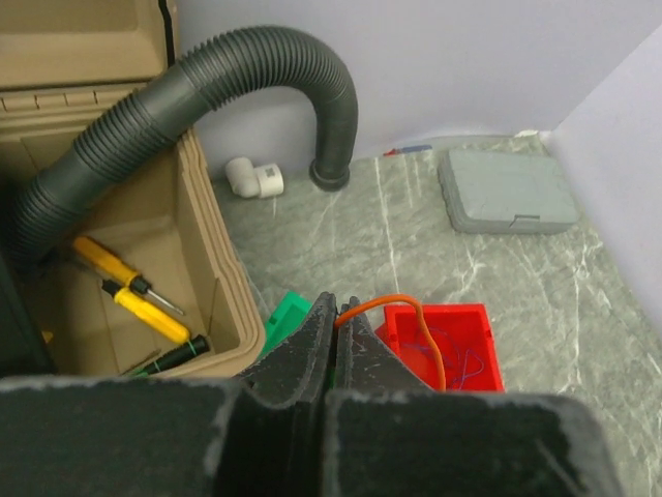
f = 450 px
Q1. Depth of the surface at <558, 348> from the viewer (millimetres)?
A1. 575 mm.

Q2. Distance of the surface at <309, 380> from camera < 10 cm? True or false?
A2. True.

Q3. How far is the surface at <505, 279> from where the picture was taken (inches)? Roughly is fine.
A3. 24 in.

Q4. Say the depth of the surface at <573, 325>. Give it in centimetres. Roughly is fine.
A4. 60 cm.

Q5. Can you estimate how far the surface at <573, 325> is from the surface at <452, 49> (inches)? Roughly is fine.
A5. 16 in.

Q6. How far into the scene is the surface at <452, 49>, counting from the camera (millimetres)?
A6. 506 mm.

